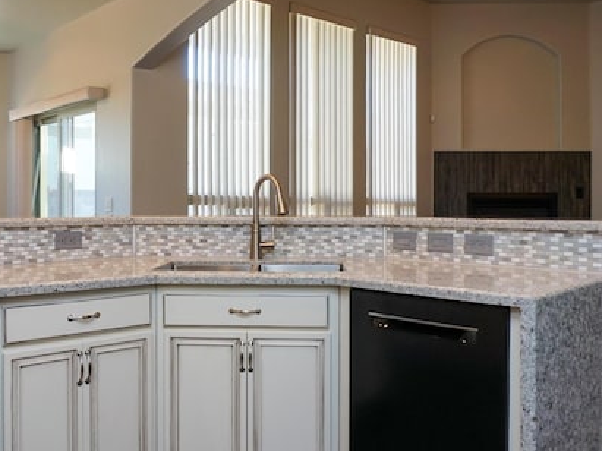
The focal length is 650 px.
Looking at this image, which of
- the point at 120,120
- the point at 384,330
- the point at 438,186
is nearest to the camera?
the point at 384,330

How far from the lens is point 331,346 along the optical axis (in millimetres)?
2339

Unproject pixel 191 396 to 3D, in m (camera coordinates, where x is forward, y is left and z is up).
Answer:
(2.35, 0.40, -0.62)

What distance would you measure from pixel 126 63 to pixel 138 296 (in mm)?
2717

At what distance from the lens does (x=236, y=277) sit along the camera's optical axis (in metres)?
2.30

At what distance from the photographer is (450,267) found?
2.49 m

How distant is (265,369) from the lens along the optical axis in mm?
2346

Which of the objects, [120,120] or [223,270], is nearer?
[223,270]

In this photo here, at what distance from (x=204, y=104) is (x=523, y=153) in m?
3.59

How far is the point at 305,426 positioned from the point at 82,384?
2.62ft

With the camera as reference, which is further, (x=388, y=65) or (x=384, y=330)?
(x=388, y=65)

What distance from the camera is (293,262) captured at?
279cm

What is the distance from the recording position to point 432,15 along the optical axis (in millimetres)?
6678

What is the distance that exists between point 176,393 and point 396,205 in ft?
13.9

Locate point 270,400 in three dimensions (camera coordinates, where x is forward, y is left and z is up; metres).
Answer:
(2.35, 0.11, -0.63)

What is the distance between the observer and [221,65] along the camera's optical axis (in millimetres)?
4783

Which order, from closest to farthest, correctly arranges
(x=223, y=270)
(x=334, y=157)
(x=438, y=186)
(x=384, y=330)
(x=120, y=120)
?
(x=384, y=330)
(x=223, y=270)
(x=120, y=120)
(x=334, y=157)
(x=438, y=186)

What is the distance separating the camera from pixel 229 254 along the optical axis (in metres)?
2.93

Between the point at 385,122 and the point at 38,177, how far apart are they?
3.42m

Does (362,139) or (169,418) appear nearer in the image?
(169,418)

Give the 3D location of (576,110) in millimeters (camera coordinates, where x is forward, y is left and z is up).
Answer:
(6779, -2820, 1184)

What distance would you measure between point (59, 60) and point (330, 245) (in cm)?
379

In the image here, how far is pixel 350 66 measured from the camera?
18.7 ft
